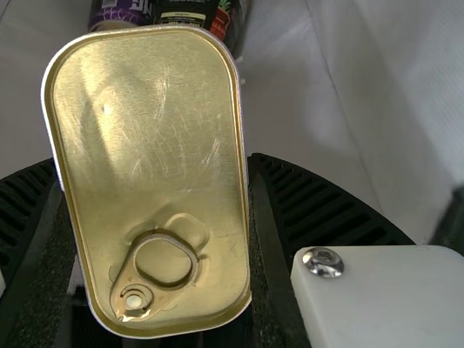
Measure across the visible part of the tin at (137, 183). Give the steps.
Actual size ≈ 5.4 cm
Opposite edges: (63, 192), (245, 171)
Size in the image = sqrt((245 - 63)^2 + (192 - 171)^2) = 183 px
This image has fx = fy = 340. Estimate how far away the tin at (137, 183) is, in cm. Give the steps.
Distance = focal length * actual size / size in the image = 340 * 5.4 / 183 = 10.0 cm
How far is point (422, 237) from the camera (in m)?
0.232
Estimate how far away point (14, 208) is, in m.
0.087
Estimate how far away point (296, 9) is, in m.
0.314
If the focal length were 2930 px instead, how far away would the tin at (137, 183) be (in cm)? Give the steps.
Distance = focal length * actual size / size in the image = 2930 * 5.4 / 183 = 86.5 cm
